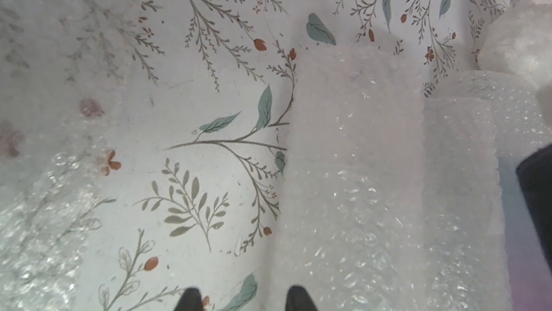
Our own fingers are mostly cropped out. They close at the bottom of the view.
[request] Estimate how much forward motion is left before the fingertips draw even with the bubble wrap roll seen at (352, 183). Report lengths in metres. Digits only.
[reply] 0.085
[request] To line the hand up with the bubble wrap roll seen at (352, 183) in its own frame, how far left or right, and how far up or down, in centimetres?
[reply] right 5.7, down 2.5
